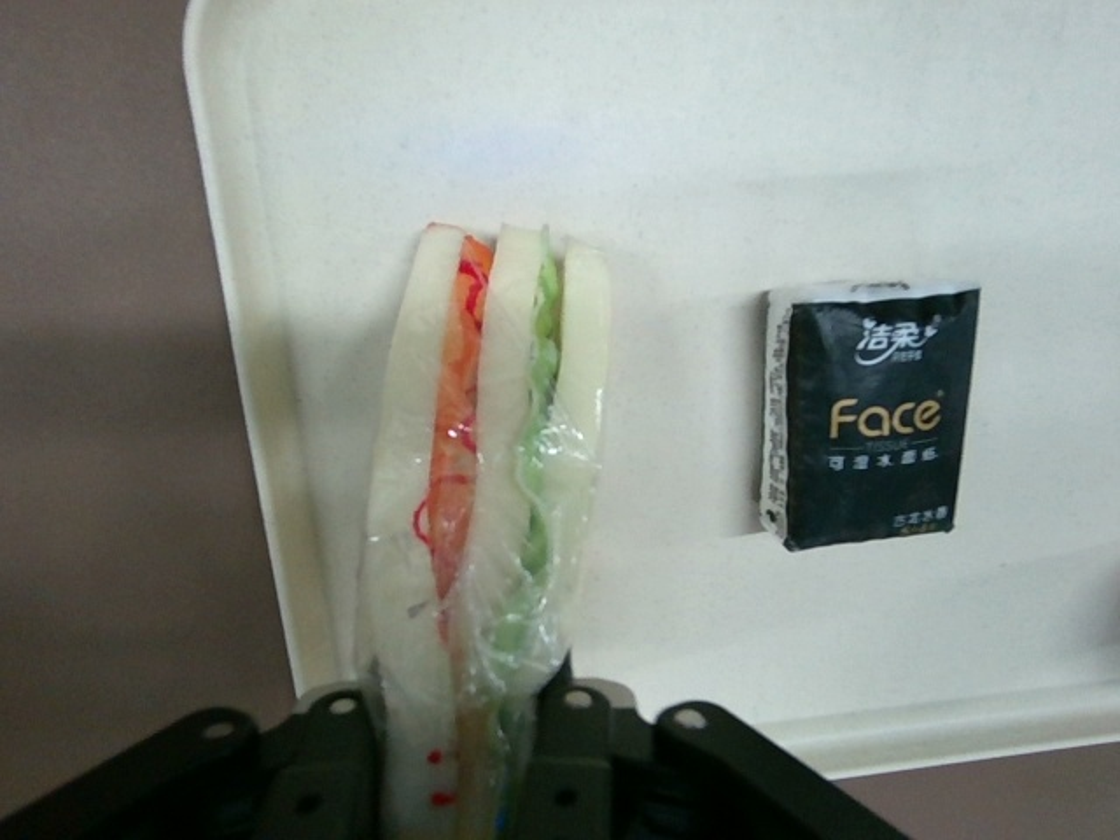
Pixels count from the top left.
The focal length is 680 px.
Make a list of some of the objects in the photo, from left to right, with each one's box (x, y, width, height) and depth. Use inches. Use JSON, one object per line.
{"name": "white tray", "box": [186, 0, 934, 775], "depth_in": 7.4}
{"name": "black tissue pack", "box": [760, 282, 220, 268], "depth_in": 7.2}

